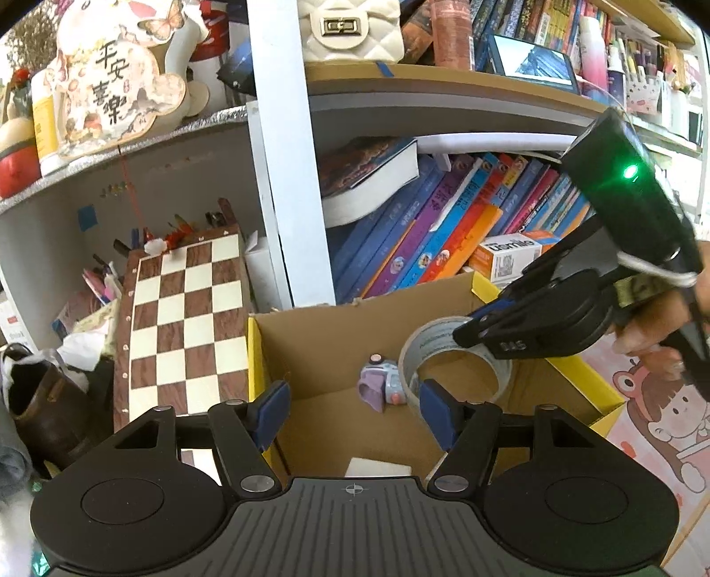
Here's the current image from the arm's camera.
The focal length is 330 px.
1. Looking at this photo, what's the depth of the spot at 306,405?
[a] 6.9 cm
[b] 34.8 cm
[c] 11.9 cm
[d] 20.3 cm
b
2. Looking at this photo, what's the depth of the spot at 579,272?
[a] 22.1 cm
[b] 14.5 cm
b
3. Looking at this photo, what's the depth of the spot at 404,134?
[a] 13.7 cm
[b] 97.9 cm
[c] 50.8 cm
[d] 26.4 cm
c
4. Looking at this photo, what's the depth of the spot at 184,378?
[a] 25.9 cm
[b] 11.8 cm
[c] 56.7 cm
a
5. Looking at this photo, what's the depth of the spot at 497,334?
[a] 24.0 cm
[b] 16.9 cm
b
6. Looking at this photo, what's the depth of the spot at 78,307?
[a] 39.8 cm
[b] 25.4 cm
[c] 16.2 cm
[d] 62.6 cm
a
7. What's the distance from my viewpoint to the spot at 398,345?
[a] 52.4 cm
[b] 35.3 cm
b
